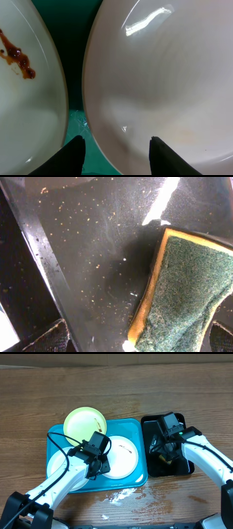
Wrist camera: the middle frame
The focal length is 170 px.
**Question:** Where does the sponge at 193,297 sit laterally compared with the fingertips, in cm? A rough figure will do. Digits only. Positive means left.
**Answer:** -4

